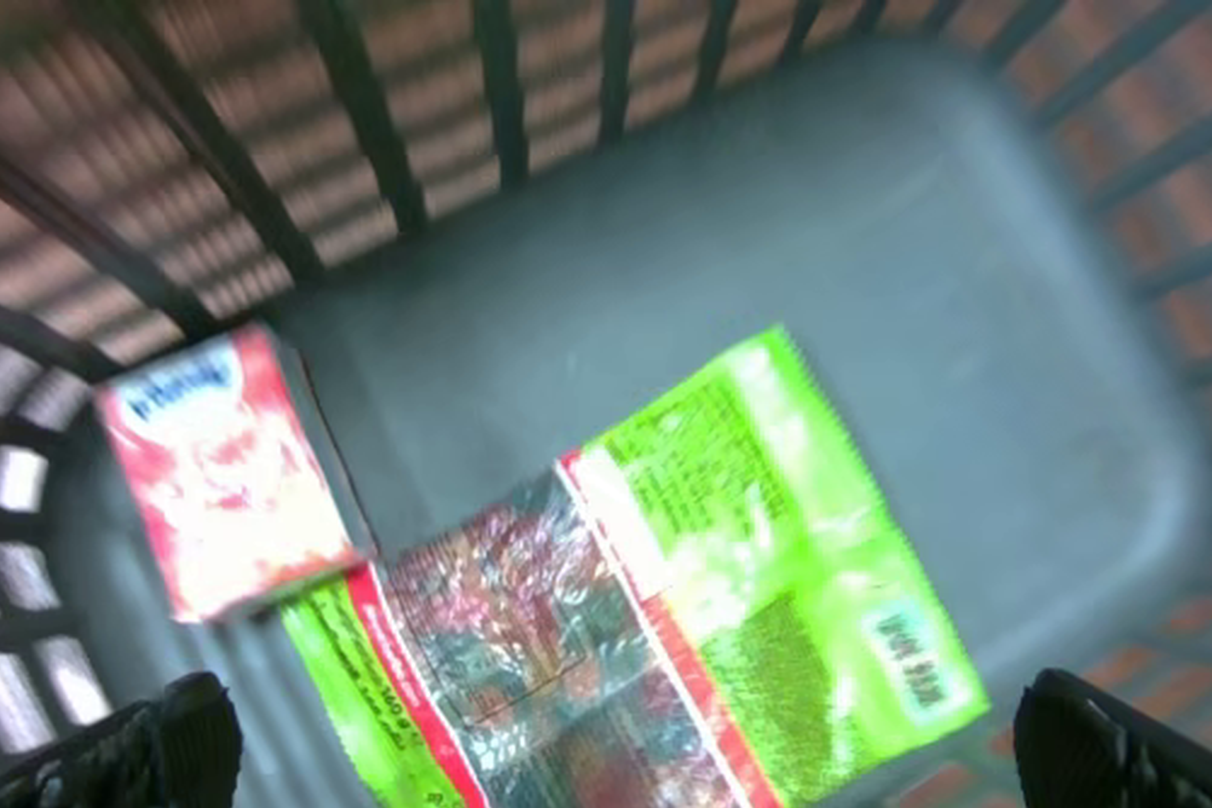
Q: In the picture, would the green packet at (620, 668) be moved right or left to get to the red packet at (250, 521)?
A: left
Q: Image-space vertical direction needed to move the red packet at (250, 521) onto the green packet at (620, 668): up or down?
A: down
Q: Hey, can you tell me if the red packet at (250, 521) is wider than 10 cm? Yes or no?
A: no
